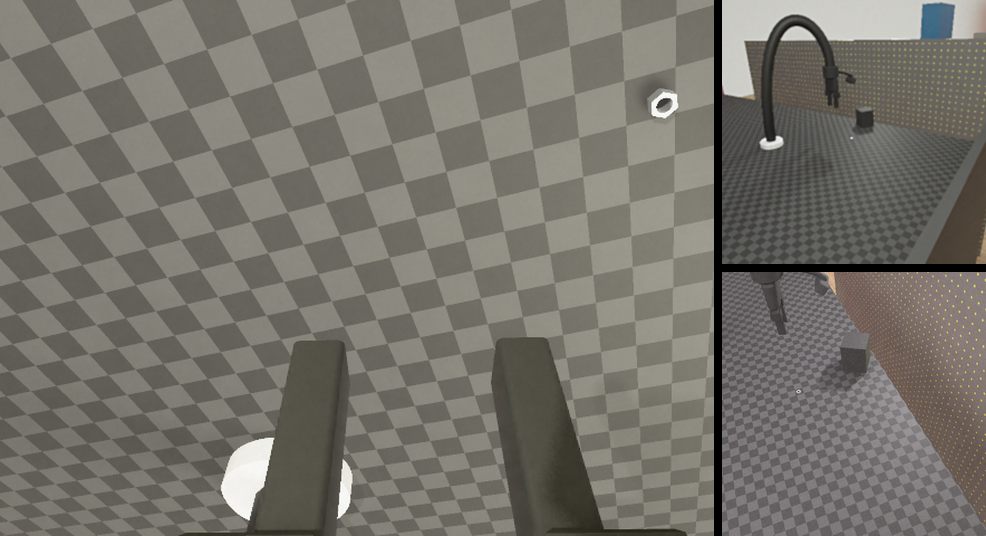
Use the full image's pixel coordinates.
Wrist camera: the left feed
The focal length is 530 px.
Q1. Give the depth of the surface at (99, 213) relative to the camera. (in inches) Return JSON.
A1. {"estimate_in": 10.5}

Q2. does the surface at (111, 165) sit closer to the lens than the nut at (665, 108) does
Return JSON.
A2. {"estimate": false}

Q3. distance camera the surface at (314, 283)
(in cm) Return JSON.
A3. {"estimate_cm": 28.2}

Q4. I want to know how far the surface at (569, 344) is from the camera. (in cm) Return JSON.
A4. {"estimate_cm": 29.3}

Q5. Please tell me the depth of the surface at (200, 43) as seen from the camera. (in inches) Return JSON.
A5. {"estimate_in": 8.4}

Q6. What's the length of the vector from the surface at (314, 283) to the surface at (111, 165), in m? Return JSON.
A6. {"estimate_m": 0.108}

